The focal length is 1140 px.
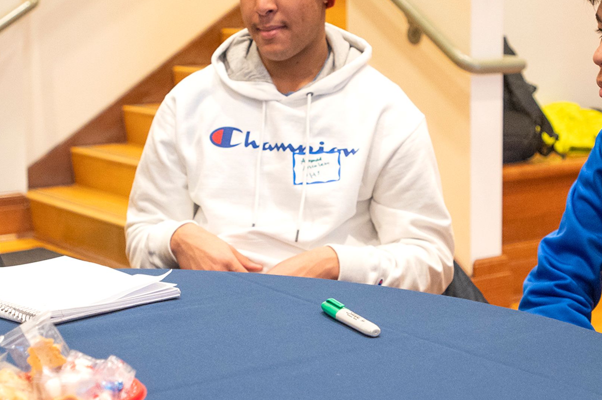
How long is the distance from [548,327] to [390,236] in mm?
780

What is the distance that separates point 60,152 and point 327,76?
2792mm

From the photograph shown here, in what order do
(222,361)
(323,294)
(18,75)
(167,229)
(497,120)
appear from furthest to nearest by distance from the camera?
(18,75)
(497,120)
(167,229)
(323,294)
(222,361)

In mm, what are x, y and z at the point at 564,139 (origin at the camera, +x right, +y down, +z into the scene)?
(1007, -232, 4313)

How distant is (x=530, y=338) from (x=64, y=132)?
3.73 metres

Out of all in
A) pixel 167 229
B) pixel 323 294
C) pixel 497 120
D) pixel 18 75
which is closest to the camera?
pixel 323 294

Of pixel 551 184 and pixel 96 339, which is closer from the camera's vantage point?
pixel 96 339

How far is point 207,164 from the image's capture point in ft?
7.41

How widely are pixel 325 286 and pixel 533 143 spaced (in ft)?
8.88

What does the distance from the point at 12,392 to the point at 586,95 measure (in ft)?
13.6

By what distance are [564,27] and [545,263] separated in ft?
9.87

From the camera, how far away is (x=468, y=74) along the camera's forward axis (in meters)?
3.66

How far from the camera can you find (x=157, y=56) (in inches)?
199

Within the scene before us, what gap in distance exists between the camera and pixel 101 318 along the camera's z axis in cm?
145

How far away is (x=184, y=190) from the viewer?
2315 millimetres

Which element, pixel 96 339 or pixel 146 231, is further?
pixel 146 231

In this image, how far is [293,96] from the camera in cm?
224

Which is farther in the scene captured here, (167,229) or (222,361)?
(167,229)

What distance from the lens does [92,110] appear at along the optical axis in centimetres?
491

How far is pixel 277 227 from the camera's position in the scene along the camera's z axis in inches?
86.3

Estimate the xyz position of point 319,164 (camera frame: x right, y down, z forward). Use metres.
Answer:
(0.04, -0.07, 2.20)

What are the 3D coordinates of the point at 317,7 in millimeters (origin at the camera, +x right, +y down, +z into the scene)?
(33, -383, 2258)

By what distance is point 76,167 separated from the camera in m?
4.85
